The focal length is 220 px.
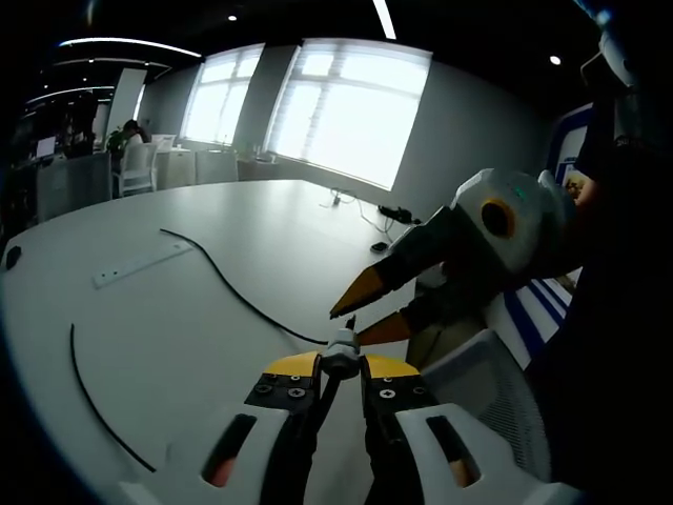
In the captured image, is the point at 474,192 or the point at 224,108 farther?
the point at 224,108

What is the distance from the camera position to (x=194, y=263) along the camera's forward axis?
45.0 cm

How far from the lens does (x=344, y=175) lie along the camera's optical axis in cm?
240.5

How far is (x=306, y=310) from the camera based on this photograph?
445 millimetres

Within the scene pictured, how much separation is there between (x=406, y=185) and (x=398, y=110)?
2.888ft

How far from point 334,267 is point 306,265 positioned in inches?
3.46

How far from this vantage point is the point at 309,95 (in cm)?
233.0

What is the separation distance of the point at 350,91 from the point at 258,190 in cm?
191.0

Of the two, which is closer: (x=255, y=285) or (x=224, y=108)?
(x=255, y=285)

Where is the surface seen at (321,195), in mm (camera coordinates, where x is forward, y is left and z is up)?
(1623, 138, 448)

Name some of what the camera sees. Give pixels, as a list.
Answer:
- pale cable gland (339,355)

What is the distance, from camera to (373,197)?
7.693 ft

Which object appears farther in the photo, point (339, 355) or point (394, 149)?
point (394, 149)

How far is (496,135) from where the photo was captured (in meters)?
1.614

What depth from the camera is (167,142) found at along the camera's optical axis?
2267 mm

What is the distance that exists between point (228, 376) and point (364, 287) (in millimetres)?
245

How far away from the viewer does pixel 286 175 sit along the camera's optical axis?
8.800ft

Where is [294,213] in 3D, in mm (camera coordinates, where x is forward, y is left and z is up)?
(1035, 214, 200)
